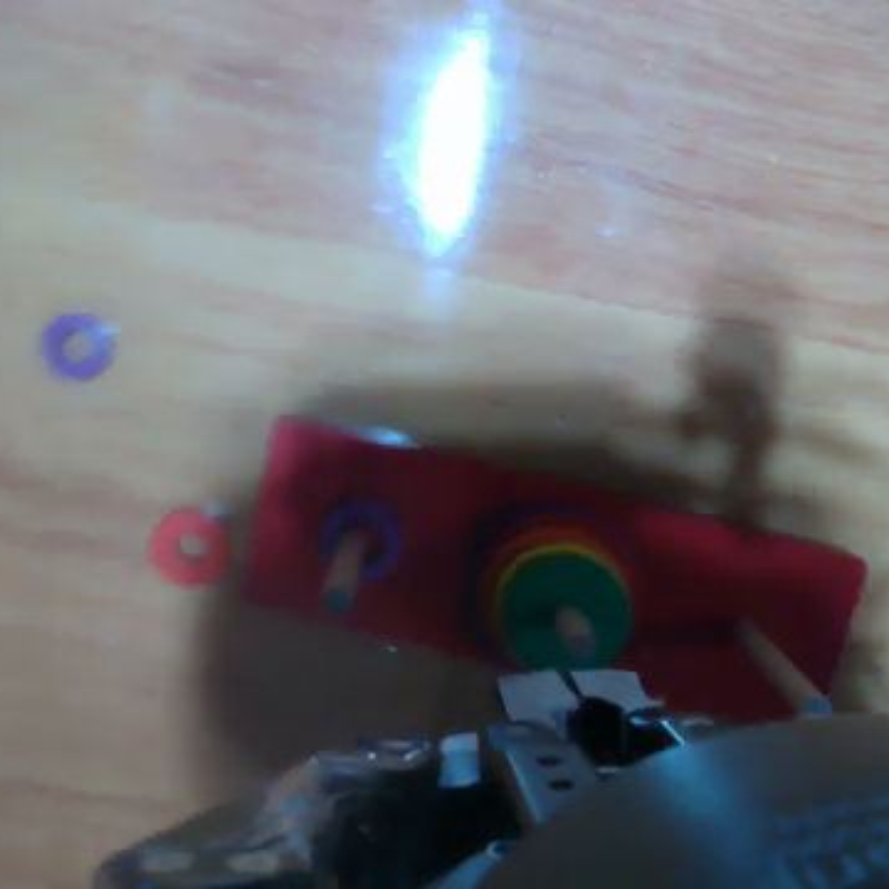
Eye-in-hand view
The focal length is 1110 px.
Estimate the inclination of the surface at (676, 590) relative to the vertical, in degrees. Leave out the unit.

87

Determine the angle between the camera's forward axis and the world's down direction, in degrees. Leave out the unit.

7

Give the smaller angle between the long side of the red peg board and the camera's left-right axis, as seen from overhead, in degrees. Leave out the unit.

13

